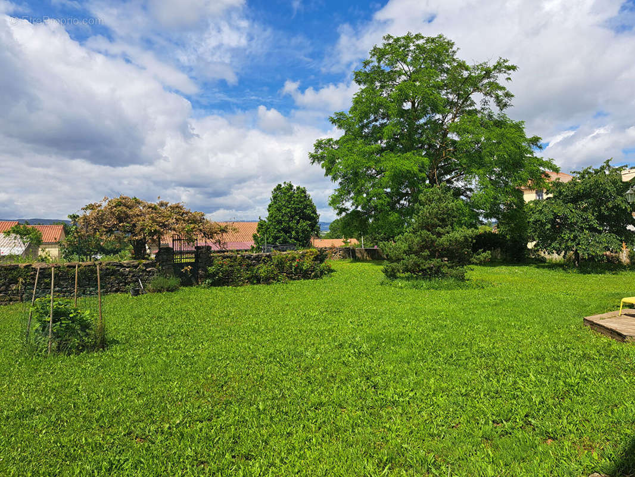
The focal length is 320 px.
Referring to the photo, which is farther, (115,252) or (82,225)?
(115,252)

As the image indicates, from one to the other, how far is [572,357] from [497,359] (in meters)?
1.06

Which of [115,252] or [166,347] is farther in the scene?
[115,252]

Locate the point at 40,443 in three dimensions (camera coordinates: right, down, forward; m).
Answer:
(-2.72, 2.01, 3.11)

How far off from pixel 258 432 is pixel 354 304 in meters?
5.92

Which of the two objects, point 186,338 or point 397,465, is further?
point 186,338

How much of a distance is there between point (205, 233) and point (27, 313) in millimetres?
6900

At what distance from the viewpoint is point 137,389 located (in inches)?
162

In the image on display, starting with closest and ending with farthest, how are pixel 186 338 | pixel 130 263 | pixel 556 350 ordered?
pixel 556 350 → pixel 186 338 → pixel 130 263

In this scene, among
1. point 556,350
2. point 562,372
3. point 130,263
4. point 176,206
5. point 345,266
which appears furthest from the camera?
point 345,266

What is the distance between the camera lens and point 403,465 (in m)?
2.73

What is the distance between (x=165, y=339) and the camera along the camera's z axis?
20.3 ft

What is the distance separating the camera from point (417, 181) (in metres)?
20.5

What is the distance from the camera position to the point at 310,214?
47938 mm

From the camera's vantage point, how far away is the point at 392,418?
3363 millimetres

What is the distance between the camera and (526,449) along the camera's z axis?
2.80m

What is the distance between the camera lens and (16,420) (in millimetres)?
3506

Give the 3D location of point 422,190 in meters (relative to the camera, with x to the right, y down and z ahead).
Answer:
(6.82, -3.11, 20.52)

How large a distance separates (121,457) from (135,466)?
21 cm

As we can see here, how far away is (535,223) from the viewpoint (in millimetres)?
16250

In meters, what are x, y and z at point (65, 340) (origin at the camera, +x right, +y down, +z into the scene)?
(-4.31, 1.75, 5.43)

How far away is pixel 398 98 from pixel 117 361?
69.6 ft

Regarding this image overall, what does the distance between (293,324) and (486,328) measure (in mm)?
3972
